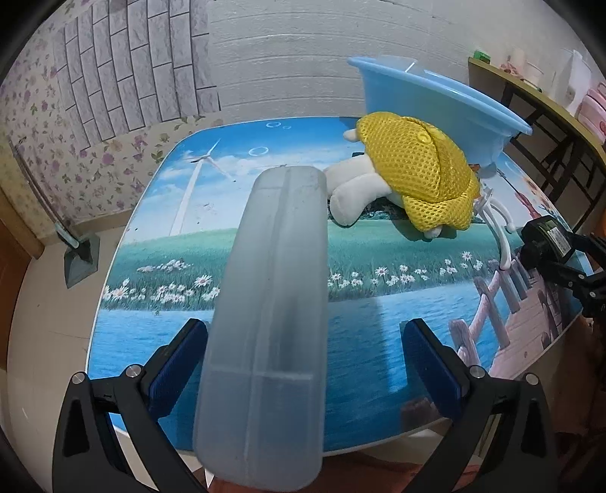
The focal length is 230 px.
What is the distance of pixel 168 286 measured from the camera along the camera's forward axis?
0.421ft

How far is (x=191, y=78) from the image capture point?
50.1 cm

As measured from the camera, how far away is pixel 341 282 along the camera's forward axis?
5.16 inches

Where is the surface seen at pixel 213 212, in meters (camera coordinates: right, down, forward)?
(-0.071, -0.032, 0.168)

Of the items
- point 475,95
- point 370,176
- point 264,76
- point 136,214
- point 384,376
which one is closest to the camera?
point 384,376

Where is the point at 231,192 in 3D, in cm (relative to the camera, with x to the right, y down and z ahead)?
(-6.0, -5.1, 18.3)

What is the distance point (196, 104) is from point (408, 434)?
0.858m

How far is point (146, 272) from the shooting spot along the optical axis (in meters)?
0.134

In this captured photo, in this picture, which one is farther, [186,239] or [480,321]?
[186,239]

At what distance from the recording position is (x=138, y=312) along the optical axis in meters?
0.116

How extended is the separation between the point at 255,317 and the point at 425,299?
0.321 feet

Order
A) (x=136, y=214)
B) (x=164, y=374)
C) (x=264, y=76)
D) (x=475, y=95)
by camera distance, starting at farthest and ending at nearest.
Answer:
(x=264, y=76)
(x=475, y=95)
(x=136, y=214)
(x=164, y=374)

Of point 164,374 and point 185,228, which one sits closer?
point 164,374

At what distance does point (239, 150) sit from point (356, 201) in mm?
156

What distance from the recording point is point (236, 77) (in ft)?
1.750

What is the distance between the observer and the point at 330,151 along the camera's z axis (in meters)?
0.226

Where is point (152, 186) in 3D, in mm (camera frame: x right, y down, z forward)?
(-159, -70, 198)

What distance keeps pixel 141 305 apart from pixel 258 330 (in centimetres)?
9.4

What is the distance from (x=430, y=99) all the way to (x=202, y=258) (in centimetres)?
22.9

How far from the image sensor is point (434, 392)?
0.229 feet

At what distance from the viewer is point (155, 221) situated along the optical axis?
0.165 m

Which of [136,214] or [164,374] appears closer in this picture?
[164,374]

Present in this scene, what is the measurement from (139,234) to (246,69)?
2.128 ft
